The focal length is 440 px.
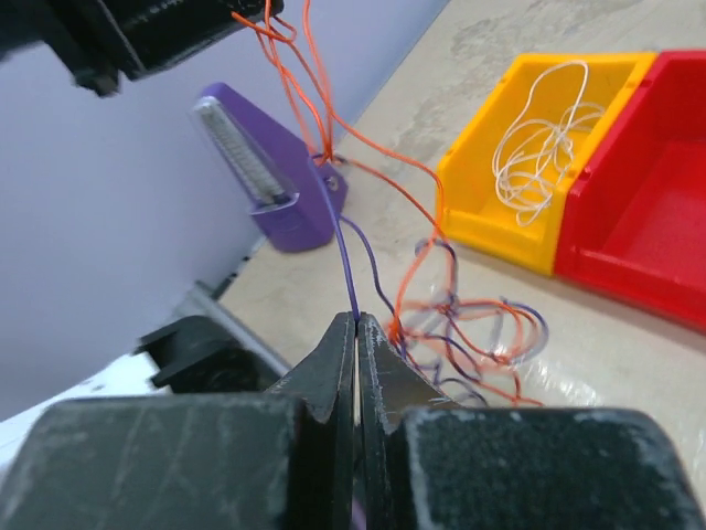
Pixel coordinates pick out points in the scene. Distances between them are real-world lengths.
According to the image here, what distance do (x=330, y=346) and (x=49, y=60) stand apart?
0.529 m

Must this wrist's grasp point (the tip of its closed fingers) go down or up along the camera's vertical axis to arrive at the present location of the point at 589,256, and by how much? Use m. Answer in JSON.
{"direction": "up", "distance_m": 0.029}

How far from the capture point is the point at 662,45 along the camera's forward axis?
0.423 meters

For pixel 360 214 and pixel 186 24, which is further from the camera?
pixel 360 214

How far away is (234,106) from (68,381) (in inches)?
16.53

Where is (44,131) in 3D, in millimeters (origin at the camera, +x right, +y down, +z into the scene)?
(-347, -153, 469)

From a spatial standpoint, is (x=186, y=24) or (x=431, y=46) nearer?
(x=186, y=24)

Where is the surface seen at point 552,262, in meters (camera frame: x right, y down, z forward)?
(0.144, -0.007, 0.327)

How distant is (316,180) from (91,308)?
1.098 feet

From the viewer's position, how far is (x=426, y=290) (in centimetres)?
42.0

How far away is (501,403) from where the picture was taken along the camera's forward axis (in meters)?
0.033

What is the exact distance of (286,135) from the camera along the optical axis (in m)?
0.496

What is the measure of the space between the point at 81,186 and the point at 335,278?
320 millimetres

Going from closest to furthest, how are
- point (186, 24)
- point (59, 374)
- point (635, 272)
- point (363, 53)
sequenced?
1. point (186, 24)
2. point (635, 272)
3. point (59, 374)
4. point (363, 53)

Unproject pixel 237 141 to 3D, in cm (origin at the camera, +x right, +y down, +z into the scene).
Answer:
(-13.2, -13.8, 46.1)

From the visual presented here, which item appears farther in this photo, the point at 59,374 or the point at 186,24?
the point at 59,374

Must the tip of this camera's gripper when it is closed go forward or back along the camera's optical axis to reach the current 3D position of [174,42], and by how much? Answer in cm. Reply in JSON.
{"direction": "forward", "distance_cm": 5.9}

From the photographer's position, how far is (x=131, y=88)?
50.9 centimetres

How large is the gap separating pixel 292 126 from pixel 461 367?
1.513 feet

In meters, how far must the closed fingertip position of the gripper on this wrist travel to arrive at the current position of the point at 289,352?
0.341

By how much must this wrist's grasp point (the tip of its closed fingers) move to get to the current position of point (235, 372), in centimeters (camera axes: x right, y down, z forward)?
(-9.4, 5.8, 17.9)

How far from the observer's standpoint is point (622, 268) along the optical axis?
289 mm

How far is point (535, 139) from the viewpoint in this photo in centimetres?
43.1

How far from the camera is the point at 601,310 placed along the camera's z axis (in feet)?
1.065

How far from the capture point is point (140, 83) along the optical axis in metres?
0.512

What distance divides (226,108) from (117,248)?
0.819 feet

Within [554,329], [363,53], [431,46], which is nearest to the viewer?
[554,329]
